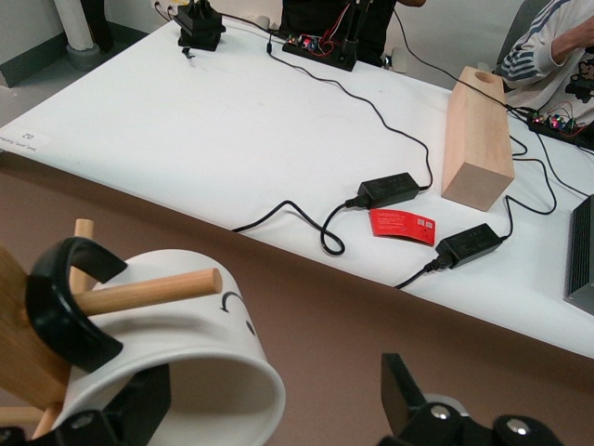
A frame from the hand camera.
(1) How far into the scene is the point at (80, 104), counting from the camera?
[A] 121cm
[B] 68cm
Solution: [B] 68cm
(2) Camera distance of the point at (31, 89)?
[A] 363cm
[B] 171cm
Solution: [B] 171cm
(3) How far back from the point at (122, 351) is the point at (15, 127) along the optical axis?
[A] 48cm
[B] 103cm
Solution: [A] 48cm
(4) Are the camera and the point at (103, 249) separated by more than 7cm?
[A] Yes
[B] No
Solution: [A] Yes
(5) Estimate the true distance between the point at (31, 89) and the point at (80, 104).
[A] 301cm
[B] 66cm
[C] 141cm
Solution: [C] 141cm
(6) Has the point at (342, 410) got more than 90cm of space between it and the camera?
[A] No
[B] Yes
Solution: [A] No
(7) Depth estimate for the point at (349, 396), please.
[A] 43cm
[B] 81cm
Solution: [A] 43cm
